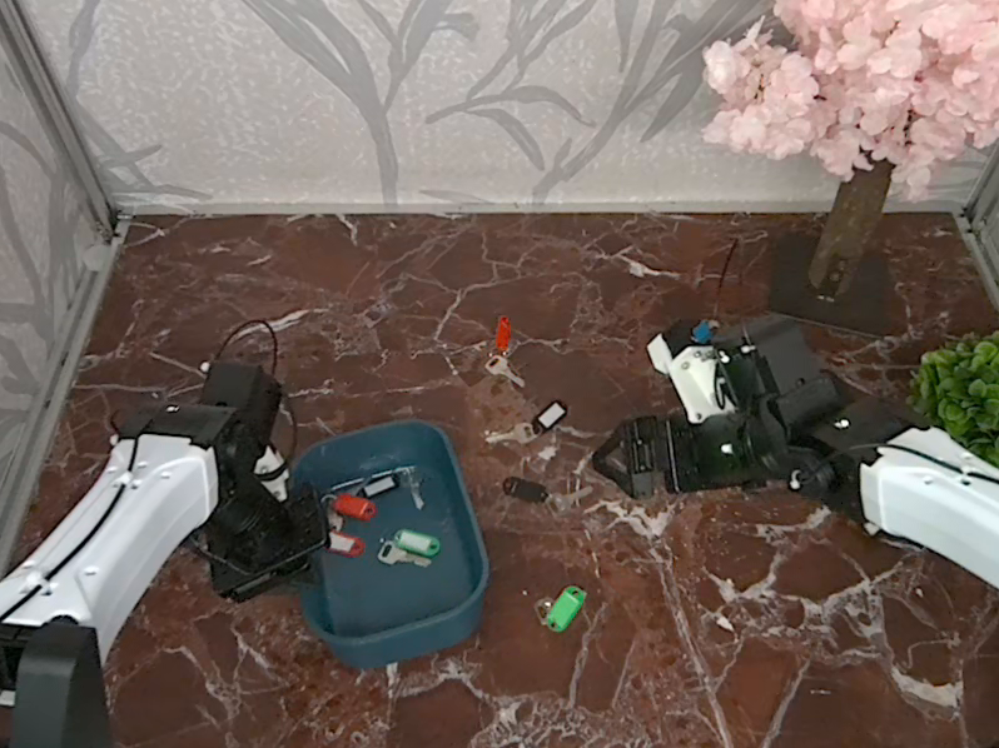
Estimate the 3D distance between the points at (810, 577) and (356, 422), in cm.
50.0
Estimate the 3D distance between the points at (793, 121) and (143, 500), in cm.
58.4
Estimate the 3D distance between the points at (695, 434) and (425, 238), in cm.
54.6
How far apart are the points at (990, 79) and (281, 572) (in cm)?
70.0
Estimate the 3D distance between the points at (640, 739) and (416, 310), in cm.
53.6
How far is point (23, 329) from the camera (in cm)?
109.0
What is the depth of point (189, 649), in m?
0.869
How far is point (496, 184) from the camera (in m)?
1.247
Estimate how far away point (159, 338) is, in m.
1.101
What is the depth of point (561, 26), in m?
1.067
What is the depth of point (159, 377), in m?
1.065
